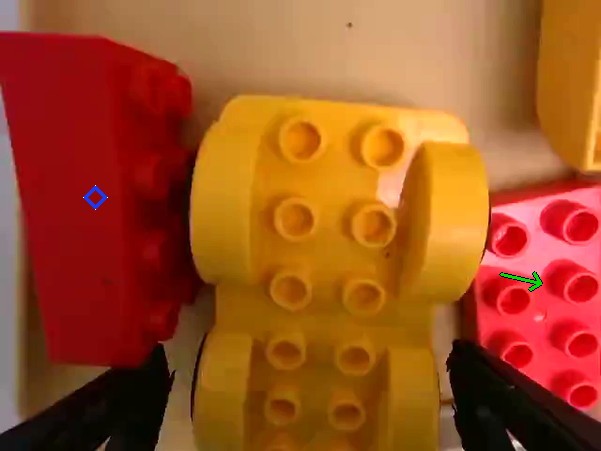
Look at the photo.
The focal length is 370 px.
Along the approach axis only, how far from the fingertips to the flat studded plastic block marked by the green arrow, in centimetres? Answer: 0.7 centimeters or so.
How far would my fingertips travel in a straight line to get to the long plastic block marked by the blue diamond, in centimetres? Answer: Close to 6.3 centimeters.
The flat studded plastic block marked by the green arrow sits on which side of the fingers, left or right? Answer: right
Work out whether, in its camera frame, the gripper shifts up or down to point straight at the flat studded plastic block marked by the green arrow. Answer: Up, as the camera sees it.
